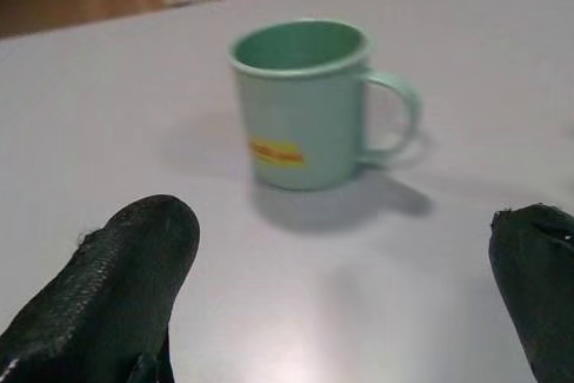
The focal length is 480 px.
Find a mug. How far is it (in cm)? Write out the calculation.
Position in the image: (316, 138)
Edges: (244, 118), (407, 83)
Span in pixels = sqrt((407 - 244)**2 + (118 - 83)**2) = 167 px
Real span ~ 9.3 cm
Depth = focal length * real span / span in pixels = 480 * 9.3 / 167 = 26.7 cm
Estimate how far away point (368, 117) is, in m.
0.357
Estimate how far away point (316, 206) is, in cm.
28.6
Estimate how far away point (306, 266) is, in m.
0.251
